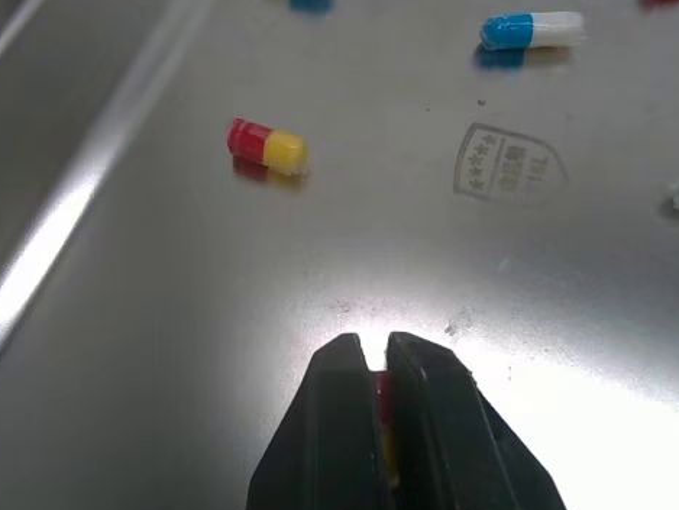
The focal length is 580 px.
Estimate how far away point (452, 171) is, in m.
0.129
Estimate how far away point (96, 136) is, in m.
0.136
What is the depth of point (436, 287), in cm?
11.6
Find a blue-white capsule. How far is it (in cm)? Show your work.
Pixel: (530, 29)
Endpoints: (481, 33), (582, 28)
Size in the image = √((582 - 481)² + (33 - 28)²) = 101 px
Real size ≈ 2.6 cm
Depth = focal length · real size / size in the image = 580 · 2.6 / 101 = 14.9 cm
